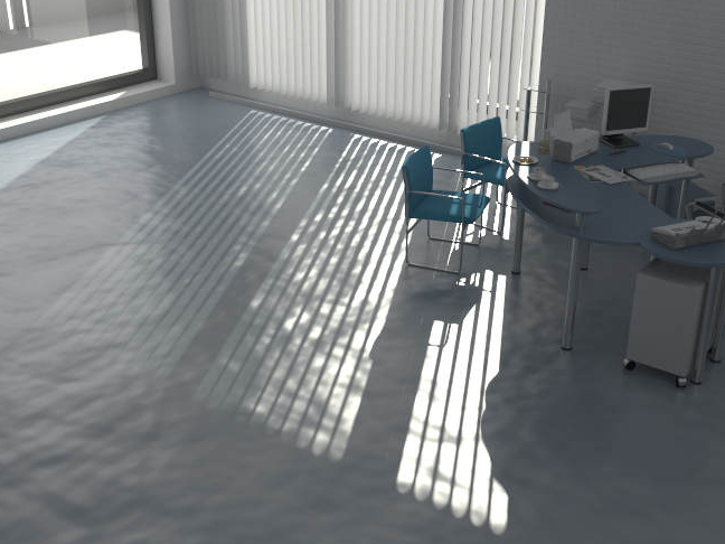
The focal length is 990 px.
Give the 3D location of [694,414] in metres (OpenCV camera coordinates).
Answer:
(1.75, 0.75, 5.12)

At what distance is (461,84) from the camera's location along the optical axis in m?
8.78

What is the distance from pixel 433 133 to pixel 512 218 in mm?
2017

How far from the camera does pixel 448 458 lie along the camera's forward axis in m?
4.79

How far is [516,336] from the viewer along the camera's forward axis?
589 centimetres

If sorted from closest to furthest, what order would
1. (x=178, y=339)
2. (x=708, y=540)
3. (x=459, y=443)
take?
(x=708, y=540), (x=459, y=443), (x=178, y=339)

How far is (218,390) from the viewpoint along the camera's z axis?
5355 mm

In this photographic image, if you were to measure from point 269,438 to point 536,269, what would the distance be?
259 cm

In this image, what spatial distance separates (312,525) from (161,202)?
4.08m

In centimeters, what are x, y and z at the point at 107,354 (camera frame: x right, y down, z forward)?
(-142, 46, 570)

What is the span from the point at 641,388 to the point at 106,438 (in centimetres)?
281

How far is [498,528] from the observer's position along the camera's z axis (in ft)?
14.2

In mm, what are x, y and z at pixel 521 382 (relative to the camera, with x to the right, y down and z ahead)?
(879, 608, 5419)

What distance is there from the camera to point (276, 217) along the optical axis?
756 centimetres

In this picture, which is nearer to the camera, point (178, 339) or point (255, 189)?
point (178, 339)

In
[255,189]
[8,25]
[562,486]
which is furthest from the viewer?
[8,25]

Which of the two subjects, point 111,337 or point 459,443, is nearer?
point 459,443

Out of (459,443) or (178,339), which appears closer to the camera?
(459,443)

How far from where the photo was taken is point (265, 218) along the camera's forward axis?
754cm

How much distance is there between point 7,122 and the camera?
367 inches

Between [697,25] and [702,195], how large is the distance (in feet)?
4.50

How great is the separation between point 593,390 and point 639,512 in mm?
1035

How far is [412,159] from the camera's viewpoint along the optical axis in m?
6.72
